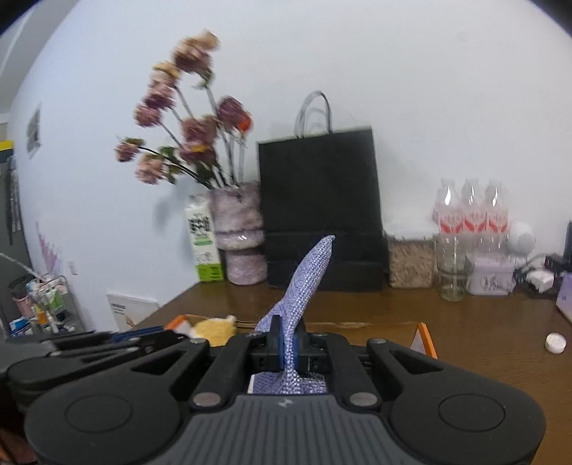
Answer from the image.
* **purple woven cloth visible:** Yes
